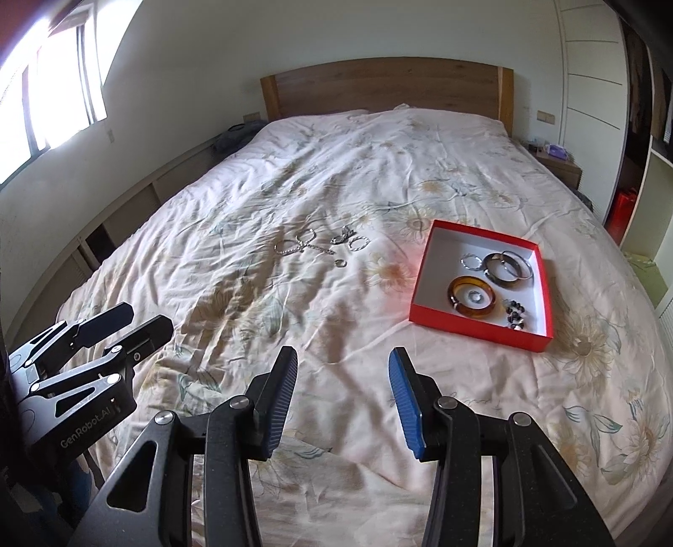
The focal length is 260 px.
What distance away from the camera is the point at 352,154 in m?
0.883

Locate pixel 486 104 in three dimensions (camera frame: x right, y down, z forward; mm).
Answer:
(1006, -1278, 1273)

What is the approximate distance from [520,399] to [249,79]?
239.2 centimetres

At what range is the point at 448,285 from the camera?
1.239ft

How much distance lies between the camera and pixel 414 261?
1.414 ft

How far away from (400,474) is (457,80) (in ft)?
6.654

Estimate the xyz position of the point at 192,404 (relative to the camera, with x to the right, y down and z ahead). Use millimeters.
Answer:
(-193, 151, 269)

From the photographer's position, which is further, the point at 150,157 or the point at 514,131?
the point at 514,131

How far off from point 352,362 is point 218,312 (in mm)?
238

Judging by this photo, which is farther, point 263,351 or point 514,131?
point 514,131

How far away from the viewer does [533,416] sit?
21.3 centimetres

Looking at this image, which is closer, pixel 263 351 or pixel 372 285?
pixel 263 351

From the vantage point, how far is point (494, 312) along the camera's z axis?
0.331 meters

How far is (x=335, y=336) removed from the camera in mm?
348

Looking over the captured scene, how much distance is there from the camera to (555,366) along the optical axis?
0.251m

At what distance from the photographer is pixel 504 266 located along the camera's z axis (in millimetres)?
383

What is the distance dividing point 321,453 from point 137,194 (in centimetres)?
174.3
